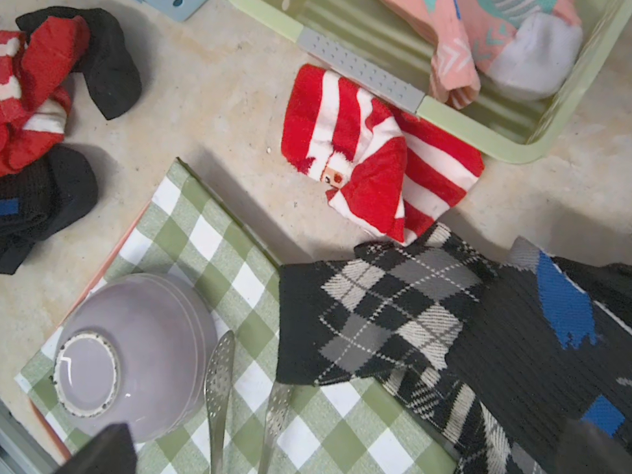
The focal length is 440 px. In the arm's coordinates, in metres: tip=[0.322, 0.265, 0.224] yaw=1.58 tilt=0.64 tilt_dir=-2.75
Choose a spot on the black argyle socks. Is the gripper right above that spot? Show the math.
Black argyle socks: pixel (383, 309)
Going straight down, the gripper lands at: (429, 312)
Offset right in the image ≈ -0.027 m
Offset up in the image ≈ 0.001 m
Image right, in the arm's axes = (cos(yaw), sin(yaw)) = (cos(1.58), sin(1.58)) = (-0.009, 1.000)
Image up, in the arm's axes = (-sin(yaw), cos(yaw)) = (-1.000, -0.009)
Move = offset right × image right + offset up × image up = -0.027 × (-0.009, 1.000) + 0.001 × (-1.000, -0.009) = (-0.001, -0.027) m
New position = tip + move = (0.322, 0.265) + (-0.001, -0.027) = (0.321, 0.238) m
Length of the move = √((-0.001)² + (-0.027)²) = 0.027 m
Lined up (within 0.02 m)? 0.027 ≥ 0.02, so no
